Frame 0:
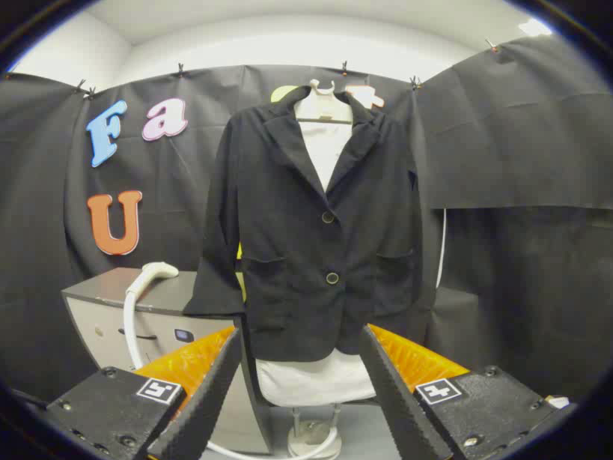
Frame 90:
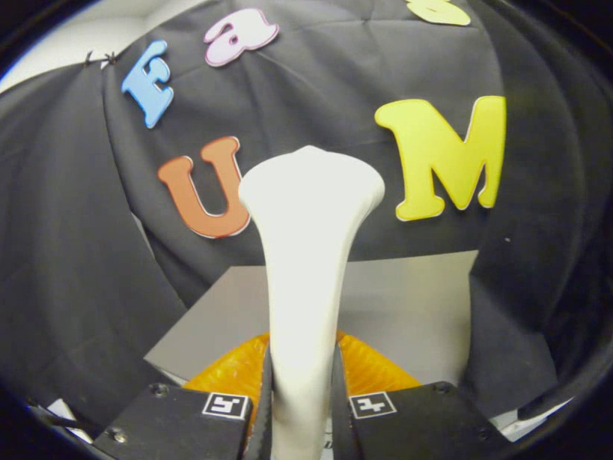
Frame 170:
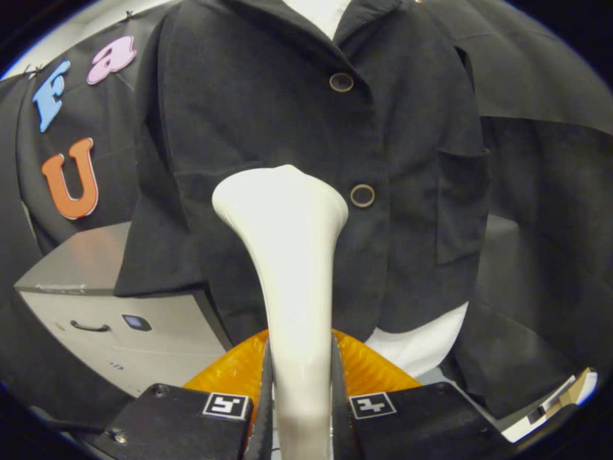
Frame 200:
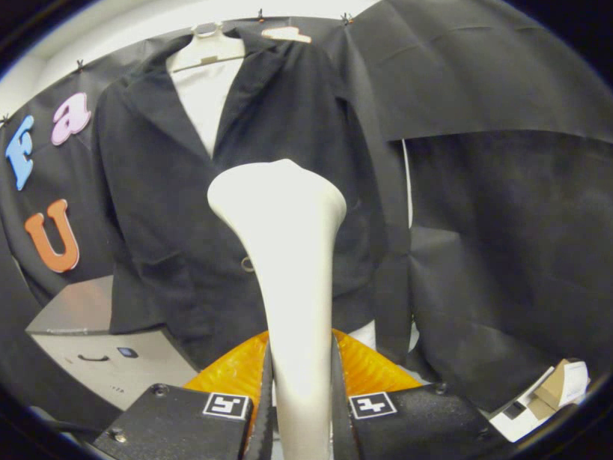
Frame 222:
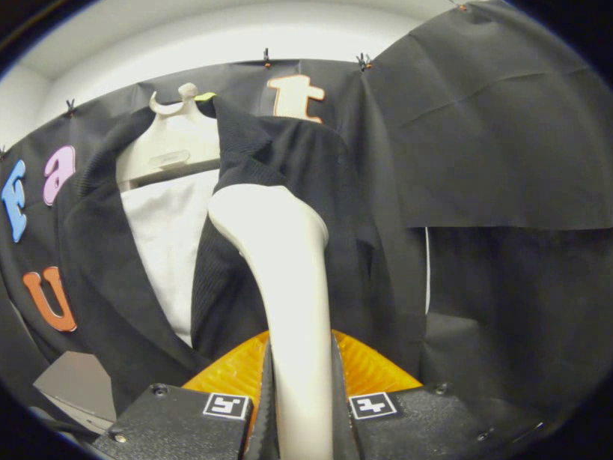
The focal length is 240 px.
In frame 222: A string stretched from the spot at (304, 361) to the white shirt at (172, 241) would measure 18.5 cm.
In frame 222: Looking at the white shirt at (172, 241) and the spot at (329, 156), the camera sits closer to the white shirt at (172, 241).
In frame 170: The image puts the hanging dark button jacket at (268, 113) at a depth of 19.0 cm.
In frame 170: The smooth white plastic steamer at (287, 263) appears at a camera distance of 12.8 cm.
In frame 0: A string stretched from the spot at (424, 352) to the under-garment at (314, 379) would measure 42.4 cm.
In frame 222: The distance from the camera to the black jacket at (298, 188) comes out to 23.1 cm.
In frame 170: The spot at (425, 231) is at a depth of 24.8 cm.
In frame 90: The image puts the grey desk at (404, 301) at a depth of 30.3 cm.
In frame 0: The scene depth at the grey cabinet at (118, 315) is 40.6 cm.
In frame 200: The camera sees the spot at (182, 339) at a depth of 30.7 cm.
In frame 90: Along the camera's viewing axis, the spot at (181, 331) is 33.0 cm out.
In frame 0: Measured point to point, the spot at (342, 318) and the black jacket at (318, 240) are 18.1 cm apart.
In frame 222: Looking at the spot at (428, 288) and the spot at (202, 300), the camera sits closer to the spot at (202, 300).
